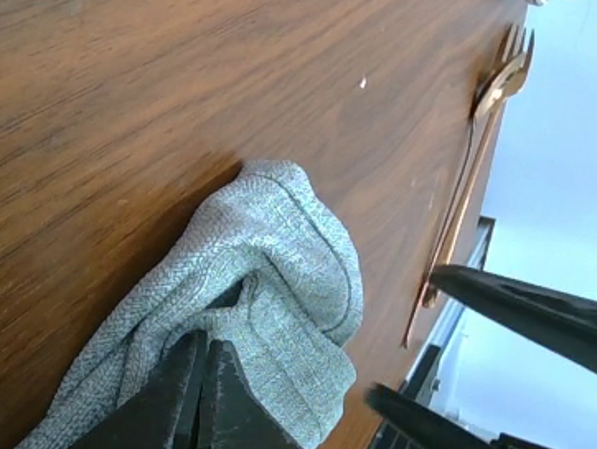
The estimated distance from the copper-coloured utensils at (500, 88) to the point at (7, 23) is 40.7 centimeters.
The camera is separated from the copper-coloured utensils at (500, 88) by 44.9 centimeters.
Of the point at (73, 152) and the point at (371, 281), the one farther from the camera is the point at (371, 281).
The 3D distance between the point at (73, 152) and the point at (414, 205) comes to 27.4 centimeters.
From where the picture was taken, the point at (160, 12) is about 11.8 centimeters away.
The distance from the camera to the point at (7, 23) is 8.7 centimeters.
